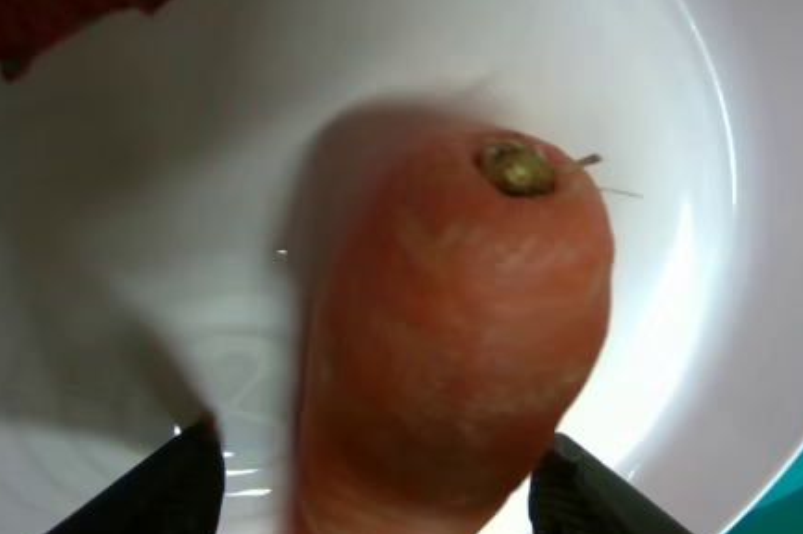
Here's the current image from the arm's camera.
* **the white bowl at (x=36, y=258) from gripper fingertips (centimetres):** 5.6
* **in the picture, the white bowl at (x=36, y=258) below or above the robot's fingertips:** above
